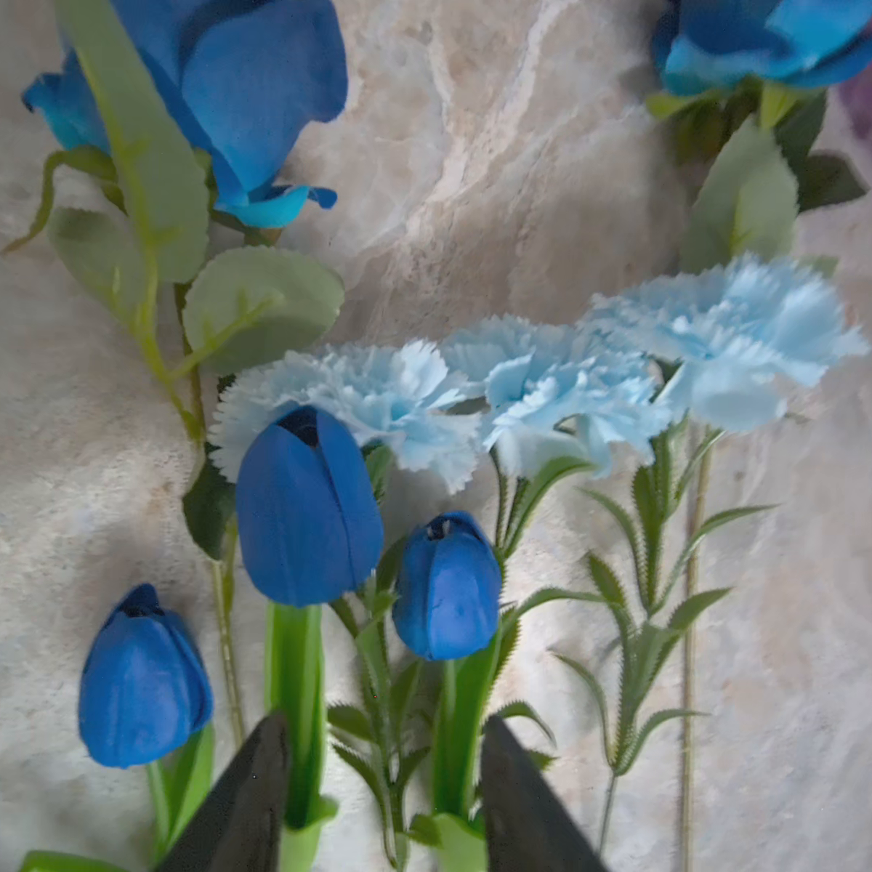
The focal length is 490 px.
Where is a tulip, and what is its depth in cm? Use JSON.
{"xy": [144, 692], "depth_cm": 13.2}
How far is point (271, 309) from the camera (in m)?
0.12
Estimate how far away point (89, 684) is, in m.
0.13
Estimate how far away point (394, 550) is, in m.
0.16
